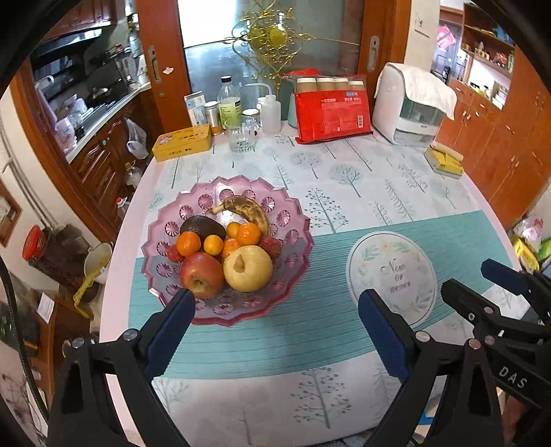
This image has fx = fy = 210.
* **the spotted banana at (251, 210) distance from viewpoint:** 14.4 inches
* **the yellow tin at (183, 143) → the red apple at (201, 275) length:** 17.9 inches
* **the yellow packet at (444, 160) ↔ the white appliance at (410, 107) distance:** 8.3 inches
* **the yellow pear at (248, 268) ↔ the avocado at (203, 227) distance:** 4.6 inches
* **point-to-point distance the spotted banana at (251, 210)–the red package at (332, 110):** 16.4 inches
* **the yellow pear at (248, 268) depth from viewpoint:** 11.2 inches
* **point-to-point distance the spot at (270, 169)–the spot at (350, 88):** 15.2 inches
